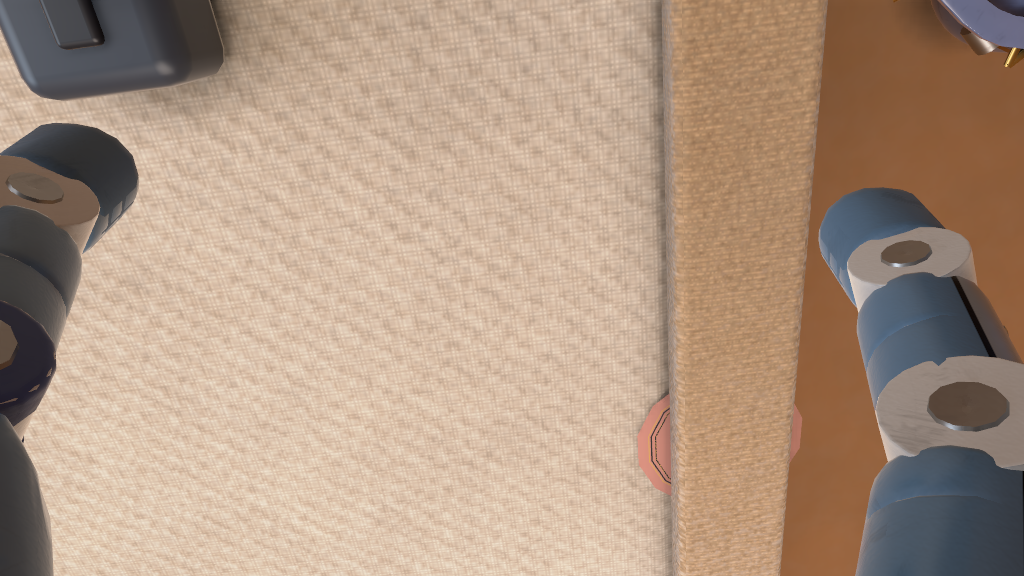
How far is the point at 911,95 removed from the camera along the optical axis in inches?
33.12

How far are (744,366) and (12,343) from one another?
1.472 ft

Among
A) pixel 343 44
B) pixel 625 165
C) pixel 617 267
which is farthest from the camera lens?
pixel 617 267

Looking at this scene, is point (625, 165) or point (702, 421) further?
point (702, 421)

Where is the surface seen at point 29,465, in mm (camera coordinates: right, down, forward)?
(-46, 17, 60)

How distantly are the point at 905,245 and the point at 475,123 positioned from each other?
1.108 feet

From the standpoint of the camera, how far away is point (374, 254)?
0.445 m

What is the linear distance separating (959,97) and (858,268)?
961 millimetres

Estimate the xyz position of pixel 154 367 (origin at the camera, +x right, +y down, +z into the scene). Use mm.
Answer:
(-275, 61, 482)

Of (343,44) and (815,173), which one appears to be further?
(815,173)

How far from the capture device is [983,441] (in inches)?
2.51

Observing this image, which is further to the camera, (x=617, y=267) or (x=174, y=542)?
(x=174, y=542)

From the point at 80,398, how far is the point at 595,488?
0.423m

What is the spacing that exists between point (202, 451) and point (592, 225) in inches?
14.49

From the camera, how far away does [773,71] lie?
14.46 inches

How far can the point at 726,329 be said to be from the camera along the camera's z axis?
0.440 metres

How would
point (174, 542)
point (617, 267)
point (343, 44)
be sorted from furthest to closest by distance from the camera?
1. point (174, 542)
2. point (617, 267)
3. point (343, 44)

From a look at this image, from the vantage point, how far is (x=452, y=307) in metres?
0.463

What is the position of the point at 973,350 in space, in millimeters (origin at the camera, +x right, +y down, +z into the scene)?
(55, 7, 75)

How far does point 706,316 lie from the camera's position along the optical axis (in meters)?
0.435

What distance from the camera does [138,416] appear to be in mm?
501

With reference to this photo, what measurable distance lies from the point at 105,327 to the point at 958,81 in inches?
40.08

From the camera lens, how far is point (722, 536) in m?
0.524
